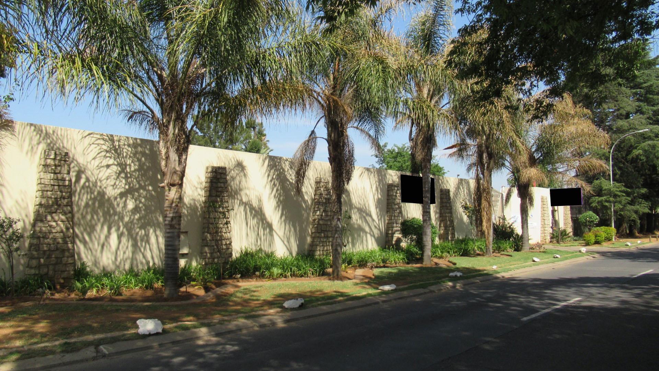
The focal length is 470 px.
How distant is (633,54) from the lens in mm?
9633

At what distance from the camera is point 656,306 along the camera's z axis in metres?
9.90

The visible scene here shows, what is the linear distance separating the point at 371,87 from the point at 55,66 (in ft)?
22.6

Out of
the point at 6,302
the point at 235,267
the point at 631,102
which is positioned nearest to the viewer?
the point at 6,302

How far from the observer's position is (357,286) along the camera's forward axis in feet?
39.9

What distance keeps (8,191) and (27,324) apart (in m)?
3.57

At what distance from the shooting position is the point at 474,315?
29.9ft

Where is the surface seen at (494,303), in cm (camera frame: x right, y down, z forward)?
(363, 259, 1041)

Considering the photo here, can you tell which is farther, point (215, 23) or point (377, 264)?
point (377, 264)

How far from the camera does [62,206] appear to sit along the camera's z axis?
9.99 m

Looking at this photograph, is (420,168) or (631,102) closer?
(420,168)

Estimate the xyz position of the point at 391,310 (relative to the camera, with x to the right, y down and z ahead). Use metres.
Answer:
(1.28, 2.59, 9.80)

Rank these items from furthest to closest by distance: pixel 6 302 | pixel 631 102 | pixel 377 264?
pixel 631 102 > pixel 377 264 > pixel 6 302

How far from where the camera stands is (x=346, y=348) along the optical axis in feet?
22.1

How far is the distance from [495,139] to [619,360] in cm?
1342

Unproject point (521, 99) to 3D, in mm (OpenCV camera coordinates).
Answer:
(5157, -2309, 12648)

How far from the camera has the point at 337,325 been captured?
830 centimetres

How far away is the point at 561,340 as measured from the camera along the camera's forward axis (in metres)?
7.16

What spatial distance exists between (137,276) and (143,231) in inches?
47.3

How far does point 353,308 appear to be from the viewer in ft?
32.5

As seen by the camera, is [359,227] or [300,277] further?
[359,227]

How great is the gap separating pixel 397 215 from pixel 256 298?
1062 cm

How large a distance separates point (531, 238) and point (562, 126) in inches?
435
